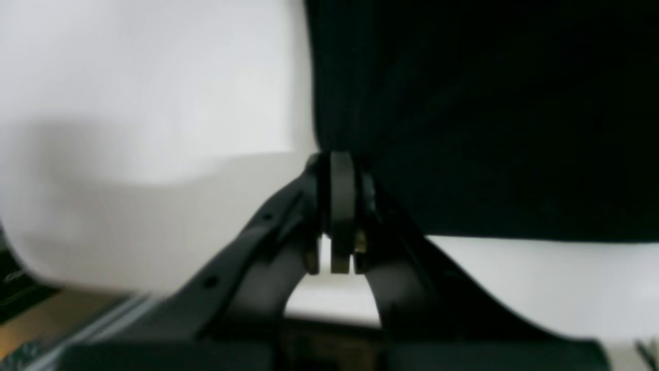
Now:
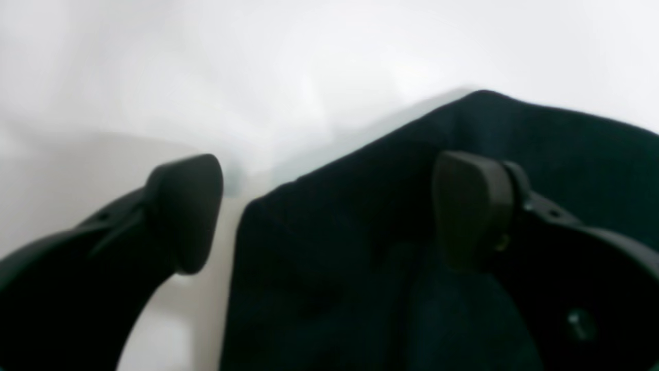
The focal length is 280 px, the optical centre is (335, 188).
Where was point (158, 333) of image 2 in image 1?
out of view
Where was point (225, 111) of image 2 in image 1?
out of view
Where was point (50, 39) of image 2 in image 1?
out of view
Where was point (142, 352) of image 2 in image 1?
out of view
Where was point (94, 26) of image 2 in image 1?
out of view
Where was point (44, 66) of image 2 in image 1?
out of view
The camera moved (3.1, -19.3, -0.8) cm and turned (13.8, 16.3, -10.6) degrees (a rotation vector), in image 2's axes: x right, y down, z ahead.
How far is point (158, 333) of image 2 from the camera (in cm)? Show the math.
In image 1: out of view, so can't triangulate
Depth ~ 13.4 cm
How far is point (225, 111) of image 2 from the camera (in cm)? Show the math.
In image 1: out of view, so can't triangulate
Depth ~ 13.5 cm
